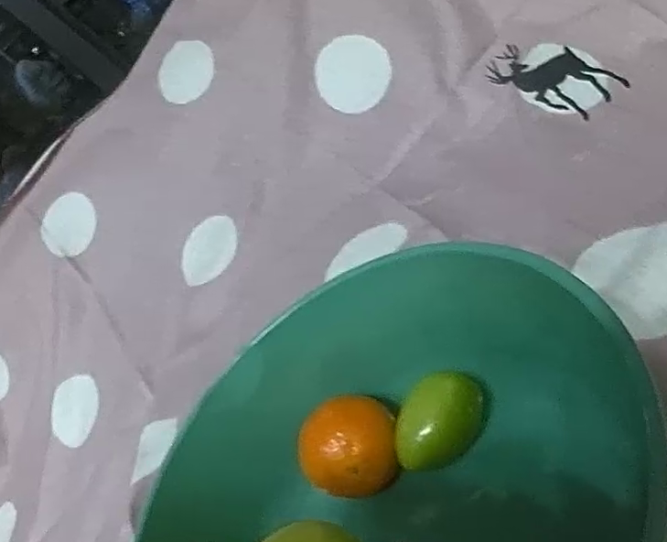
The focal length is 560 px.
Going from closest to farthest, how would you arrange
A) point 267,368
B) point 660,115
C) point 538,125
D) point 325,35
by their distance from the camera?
point 267,368 → point 660,115 → point 538,125 → point 325,35

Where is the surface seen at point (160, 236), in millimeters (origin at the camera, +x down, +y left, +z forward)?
(-37, 161, 518)

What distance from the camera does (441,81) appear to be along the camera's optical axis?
1.376 feet

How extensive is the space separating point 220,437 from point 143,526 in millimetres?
54

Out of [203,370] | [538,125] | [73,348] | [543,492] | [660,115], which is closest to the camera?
[543,492]

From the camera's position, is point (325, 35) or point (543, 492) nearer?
point (543, 492)

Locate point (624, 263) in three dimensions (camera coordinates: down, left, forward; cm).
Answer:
(-1.1, -13.8, 24.6)

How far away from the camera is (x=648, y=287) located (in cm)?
22.7

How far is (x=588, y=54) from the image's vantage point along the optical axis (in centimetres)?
36.1

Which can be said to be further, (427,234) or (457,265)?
(427,234)

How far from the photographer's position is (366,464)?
225 mm

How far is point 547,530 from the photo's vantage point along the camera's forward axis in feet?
0.588

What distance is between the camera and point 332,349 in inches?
9.65

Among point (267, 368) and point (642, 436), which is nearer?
point (642, 436)

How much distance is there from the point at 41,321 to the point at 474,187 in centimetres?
44.2

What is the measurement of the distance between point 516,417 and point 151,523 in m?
0.160

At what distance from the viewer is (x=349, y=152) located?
1.493ft

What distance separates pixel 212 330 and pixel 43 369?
0.762 ft

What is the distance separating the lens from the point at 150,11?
116.7cm

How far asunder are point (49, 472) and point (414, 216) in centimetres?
41.1

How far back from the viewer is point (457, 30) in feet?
1.350

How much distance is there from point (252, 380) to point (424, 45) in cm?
31.1

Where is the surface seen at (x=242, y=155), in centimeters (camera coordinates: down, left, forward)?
(-10.7, 8.0, 50.2)
